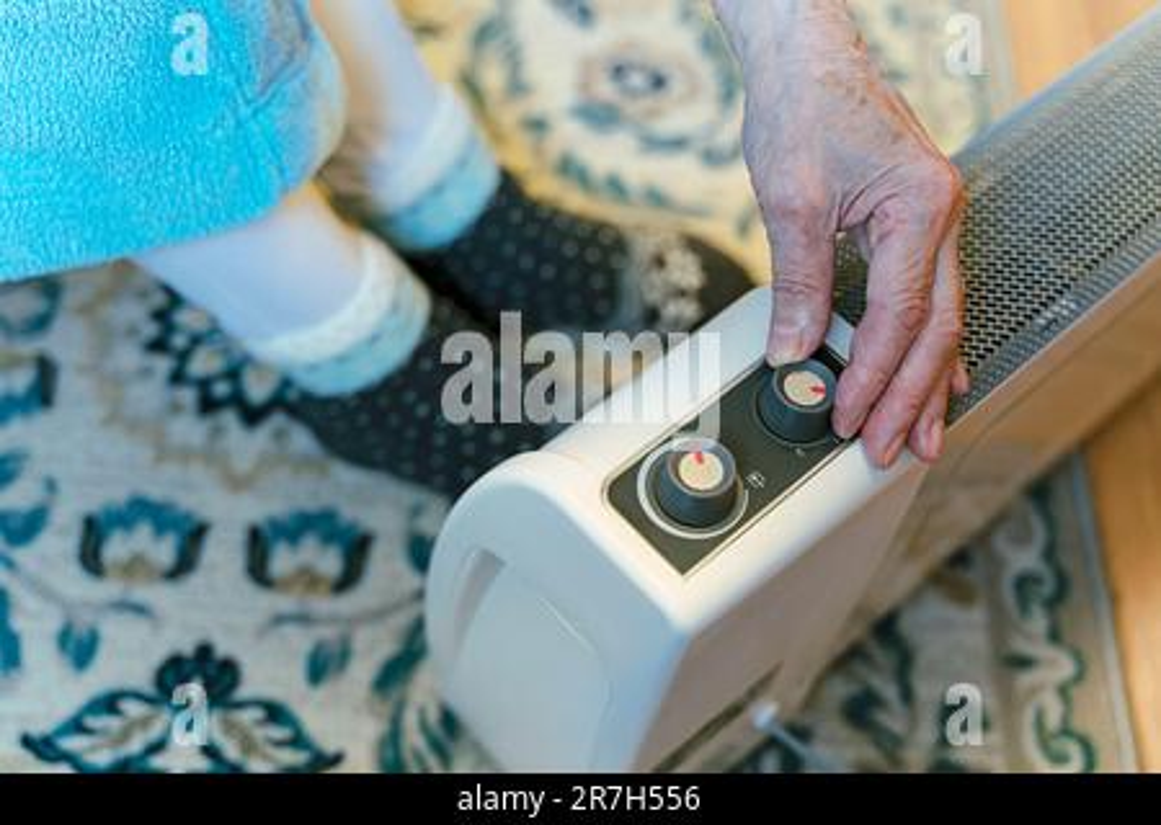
Find the true width of the heater dial near (x=697, y=483).
(1) 14.8 centimeters
(2) 7.7 centimeters
(3) 4.0 centimeters
-> (3) 4.0 centimeters
Find the true width of the heater's front panel near (x=731, y=460).
(1) 5.3 centimeters
(2) 2.5 centimeters
(3) 1.2 centimeters
(4) 11.2 centimeters
-> (1) 5.3 centimeters
what length is the white sock cuff near (x=357, y=331)
(1) 14.5 centimeters
(2) 9.0 centimeters
-> (2) 9.0 centimeters
Hey, which is nearer the camera, the heater's front panel near (x=731, y=460) or the polka dot sock near (x=579, y=271)?
(1) the heater's front panel
(2) the polka dot sock
-> (1) the heater's front panel
